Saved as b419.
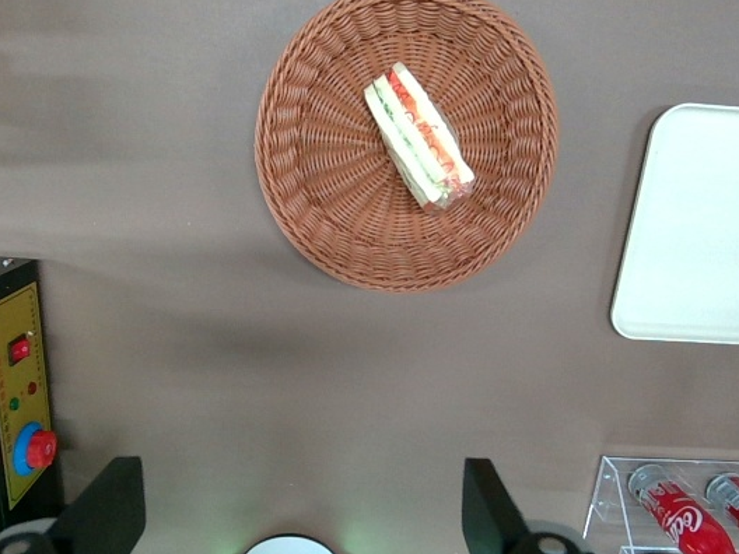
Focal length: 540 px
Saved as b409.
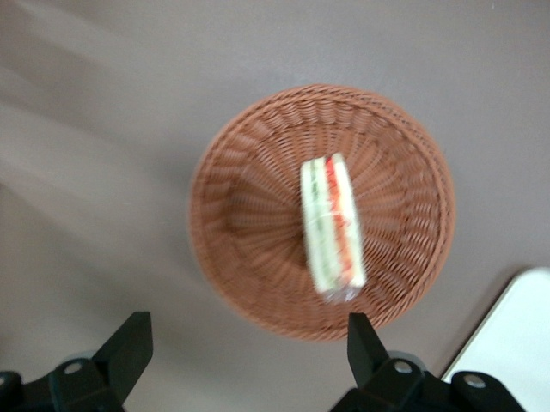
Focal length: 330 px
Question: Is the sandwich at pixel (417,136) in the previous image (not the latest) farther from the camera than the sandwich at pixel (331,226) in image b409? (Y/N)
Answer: Y

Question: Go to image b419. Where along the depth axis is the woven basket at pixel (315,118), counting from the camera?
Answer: 22.1 inches

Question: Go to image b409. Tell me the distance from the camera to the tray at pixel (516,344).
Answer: 17.5 inches

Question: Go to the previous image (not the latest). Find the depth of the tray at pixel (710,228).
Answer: 24.7 inches

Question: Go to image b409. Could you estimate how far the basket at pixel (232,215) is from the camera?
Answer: 16.4 inches

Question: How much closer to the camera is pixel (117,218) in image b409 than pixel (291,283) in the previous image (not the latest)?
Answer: 7.1 inches

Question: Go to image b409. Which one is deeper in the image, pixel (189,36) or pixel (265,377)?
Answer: pixel (265,377)

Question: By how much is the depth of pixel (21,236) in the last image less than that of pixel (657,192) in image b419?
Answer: 6.4 inches

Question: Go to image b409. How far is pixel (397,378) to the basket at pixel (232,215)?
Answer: 13.1 inches

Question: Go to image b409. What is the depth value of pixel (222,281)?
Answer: 15.7 inches

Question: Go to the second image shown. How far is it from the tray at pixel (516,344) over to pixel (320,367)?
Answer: 10.3 inches

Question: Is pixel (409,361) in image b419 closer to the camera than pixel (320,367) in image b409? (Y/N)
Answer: N

